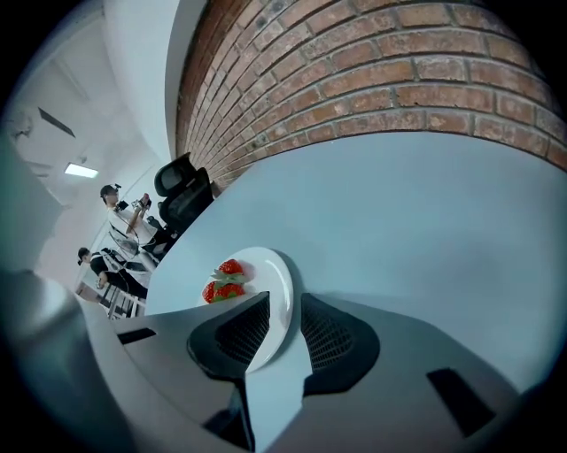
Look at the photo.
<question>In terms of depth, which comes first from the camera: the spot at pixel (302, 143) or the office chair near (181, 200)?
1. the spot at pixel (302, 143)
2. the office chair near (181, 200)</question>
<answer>1</answer>
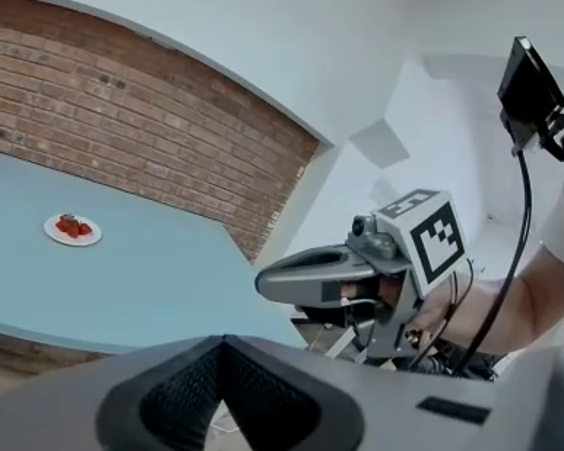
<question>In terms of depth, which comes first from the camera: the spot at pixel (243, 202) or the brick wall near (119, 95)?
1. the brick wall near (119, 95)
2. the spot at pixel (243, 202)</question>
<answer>1</answer>
